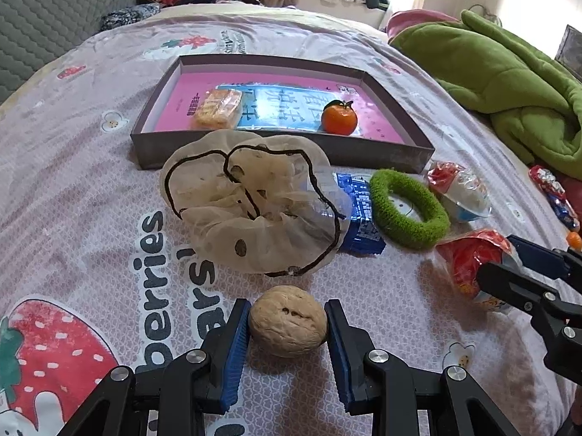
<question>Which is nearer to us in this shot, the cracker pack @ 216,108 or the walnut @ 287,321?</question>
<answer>walnut</answer>
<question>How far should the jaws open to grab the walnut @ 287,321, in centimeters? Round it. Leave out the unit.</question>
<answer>3</answer>
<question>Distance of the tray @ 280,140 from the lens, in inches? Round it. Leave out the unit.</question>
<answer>5</answer>
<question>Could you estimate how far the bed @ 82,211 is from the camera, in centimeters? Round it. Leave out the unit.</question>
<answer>15</answer>
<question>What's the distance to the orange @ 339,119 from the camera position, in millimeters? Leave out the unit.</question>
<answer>249</answer>
